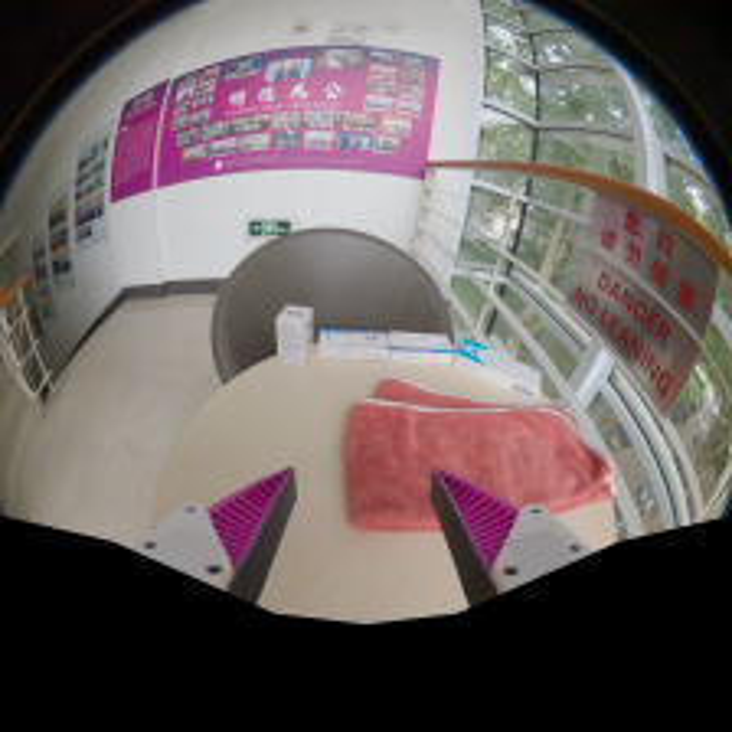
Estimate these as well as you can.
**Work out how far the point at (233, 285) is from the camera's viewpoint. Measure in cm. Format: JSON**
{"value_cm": 84}

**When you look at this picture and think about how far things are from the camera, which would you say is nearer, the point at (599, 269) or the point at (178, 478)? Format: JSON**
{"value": "point at (178, 478)"}

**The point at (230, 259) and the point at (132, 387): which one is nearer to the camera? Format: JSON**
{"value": "point at (132, 387)"}

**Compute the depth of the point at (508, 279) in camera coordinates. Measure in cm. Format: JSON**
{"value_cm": 232}

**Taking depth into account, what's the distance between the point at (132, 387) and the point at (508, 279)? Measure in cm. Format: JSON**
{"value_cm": 303}

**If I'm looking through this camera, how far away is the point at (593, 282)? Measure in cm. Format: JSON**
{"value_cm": 46}

